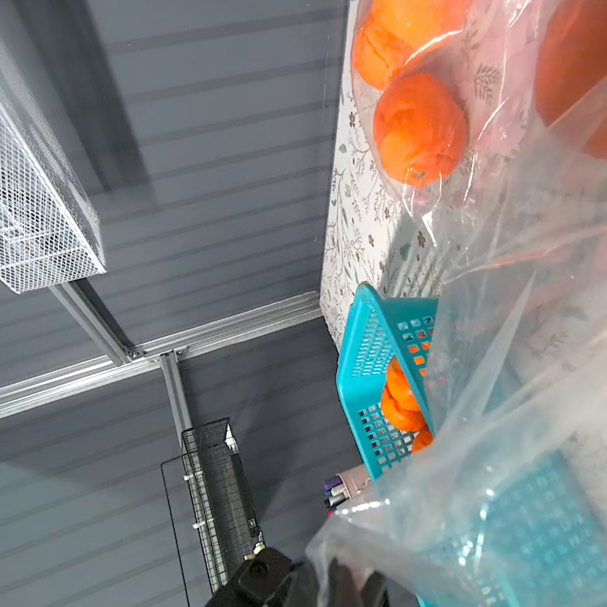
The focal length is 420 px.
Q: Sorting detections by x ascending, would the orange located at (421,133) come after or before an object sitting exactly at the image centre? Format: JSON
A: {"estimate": "after"}
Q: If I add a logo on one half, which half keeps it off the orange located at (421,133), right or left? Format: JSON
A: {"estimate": "left"}
